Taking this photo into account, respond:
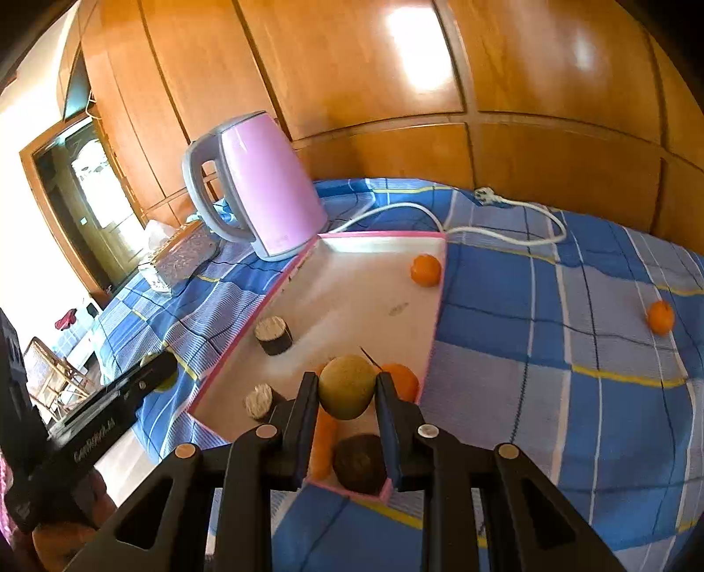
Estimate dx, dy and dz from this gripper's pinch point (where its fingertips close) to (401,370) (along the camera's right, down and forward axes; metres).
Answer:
(0.039, 0.010, 0.060)

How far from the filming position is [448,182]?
0.435m

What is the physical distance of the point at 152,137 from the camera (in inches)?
26.39

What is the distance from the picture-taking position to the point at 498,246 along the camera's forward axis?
30.5cm

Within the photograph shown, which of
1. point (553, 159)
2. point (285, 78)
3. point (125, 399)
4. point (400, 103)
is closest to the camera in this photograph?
point (125, 399)

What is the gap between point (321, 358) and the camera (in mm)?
257

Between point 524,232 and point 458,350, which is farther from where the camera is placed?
point 524,232

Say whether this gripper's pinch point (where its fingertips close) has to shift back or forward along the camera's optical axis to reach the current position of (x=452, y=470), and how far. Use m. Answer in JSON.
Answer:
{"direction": "back", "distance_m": 0.069}

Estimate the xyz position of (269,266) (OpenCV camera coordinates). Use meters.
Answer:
(-0.128, -0.066, 0.437)

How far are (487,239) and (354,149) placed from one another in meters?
0.319

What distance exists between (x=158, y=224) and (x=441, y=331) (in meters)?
0.587

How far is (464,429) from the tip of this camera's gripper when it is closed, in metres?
0.111

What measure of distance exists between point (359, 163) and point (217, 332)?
41.2 centimetres

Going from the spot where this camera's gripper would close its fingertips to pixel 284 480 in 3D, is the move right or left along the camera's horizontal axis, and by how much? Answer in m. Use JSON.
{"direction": "left", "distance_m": 0.019}

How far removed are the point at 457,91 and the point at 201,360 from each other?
1.780 feet

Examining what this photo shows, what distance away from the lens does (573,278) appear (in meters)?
0.235

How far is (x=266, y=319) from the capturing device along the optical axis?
0.298 meters

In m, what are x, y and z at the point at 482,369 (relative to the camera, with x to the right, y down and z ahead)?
(0.116, 0.054, 0.205)

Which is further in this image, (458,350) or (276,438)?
(458,350)

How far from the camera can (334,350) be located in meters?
0.261

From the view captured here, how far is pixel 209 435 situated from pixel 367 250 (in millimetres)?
300

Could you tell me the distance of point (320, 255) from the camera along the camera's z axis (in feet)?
1.271

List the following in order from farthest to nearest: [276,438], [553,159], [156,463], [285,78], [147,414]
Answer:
[285,78] > [553,159] > [147,414] > [156,463] > [276,438]

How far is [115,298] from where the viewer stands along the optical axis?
0.706m

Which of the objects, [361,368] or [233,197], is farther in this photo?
[233,197]

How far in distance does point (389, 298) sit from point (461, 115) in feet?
1.127

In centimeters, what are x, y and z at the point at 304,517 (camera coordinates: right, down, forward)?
(-3.0, 15.1, 14.8)
